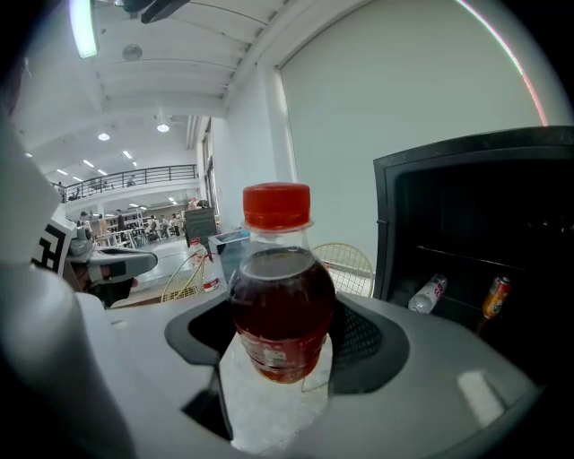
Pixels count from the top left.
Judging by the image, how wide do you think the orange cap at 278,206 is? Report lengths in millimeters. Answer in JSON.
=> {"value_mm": 25}
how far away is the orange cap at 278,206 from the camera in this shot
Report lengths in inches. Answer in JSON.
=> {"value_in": 2.7}
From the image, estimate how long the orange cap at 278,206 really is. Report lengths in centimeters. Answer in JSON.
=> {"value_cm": 3.9}
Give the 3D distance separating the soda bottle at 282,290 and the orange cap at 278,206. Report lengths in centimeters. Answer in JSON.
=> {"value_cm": 4.8}
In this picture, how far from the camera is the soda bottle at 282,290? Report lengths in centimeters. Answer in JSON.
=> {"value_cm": 7.3}
